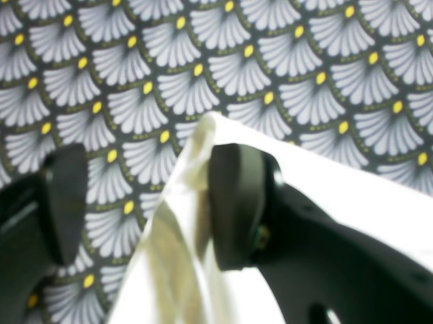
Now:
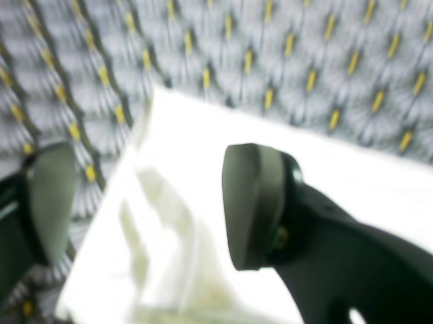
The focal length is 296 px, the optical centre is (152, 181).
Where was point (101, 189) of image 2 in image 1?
[137, 225]
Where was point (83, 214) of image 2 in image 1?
[114, 252]
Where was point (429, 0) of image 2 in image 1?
out of view
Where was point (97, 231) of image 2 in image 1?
[130, 274]
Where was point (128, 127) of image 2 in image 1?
[172, 154]
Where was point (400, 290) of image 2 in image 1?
on the gripper
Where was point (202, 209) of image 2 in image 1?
hidden
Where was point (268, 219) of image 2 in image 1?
on the gripper
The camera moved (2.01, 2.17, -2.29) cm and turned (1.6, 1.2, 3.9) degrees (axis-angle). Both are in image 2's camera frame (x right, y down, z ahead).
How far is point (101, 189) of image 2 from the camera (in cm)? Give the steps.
Same point in image 1: (137, 225)
Lens distortion: small
Without the rotation = (137, 225) rotated by (-1.6, -1.2, -3.9) degrees = (134, 235)
Shift in y = 235 - 189 = 46 px
Pixels from centre = 235 - 181 = 54 px
Depth = (focal length × move down - pixels from centre × move ahead) / shift = (296 × 2.17 - 54 × (-2.29)) / 46 = (642.32 - (-123.66)) / 46 = 765.98 / 46 = 16.7 cm
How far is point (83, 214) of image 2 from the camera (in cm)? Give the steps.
Same point in image 1: (114, 252)
Lens distortion: small
Without the rotation = (114, 252) rotated by (-1.6, -1.2, -3.9) degrees = (113, 264)
Shift in y = 264 - 214 = 50 px
Pixels from centre = 264 - 181 = 83 px
Depth = (focal length × move down - pixels from centre × move ahead) / shift = (296 × 2.17 - 83 × (-2.29)) / 50 = (642.32 - (-190.07)) / 50 = 832.39 / 50 = 16.6 cm
